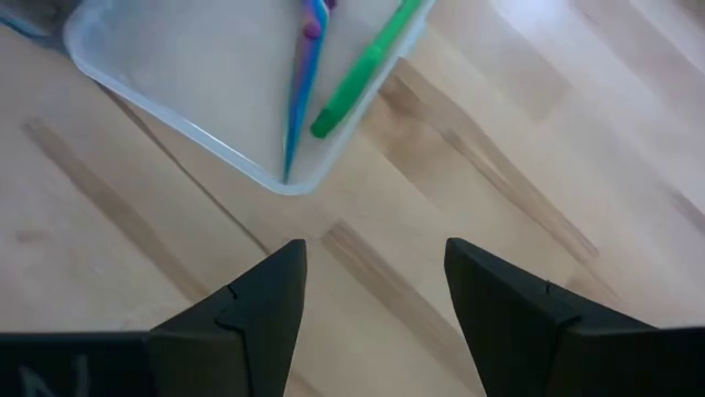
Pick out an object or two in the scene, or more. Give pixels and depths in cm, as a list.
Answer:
- green marker (364,61): 20.8 cm

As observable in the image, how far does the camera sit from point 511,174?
0.738 feet

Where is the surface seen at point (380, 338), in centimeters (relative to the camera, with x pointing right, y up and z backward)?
(1.5, -7.7, -19.8)

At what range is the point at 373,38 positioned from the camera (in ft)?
0.729

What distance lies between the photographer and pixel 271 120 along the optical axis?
0.673ft

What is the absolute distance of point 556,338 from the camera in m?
0.060

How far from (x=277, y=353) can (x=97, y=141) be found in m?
0.182

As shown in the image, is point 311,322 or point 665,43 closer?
point 311,322

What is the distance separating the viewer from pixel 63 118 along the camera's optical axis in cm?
19.3

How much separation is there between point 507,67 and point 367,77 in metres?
0.101

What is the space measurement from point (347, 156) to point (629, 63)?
216 millimetres

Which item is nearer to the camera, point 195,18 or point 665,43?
point 195,18

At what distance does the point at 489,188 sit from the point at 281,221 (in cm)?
12.8

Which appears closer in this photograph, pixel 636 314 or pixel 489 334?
pixel 489 334

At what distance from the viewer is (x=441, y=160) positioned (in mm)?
220

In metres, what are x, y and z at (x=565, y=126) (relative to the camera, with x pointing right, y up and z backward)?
(0.141, 0.048, -0.236)

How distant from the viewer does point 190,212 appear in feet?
0.638

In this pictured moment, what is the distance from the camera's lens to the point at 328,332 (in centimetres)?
19.5
